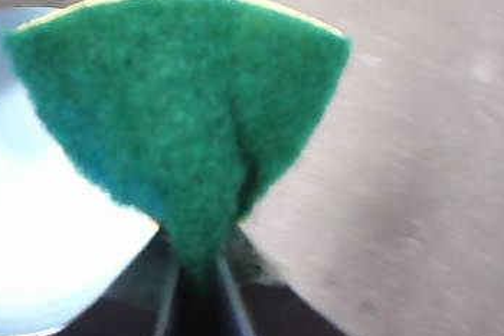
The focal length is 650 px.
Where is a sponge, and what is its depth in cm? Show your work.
Pixel: (180, 93)
Endpoints: (67, 9), (284, 168)
Apparent size = sqrt((284 - 67)^2 + (168 - 9)^2) = 269 px
Actual size ≈ 4.8 cm
Distance = focal length * actual size / apparent size = 650 * 4.8 / 269 = 11.6 cm
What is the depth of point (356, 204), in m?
0.390
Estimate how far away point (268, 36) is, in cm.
11.4
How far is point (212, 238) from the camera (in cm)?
11.1
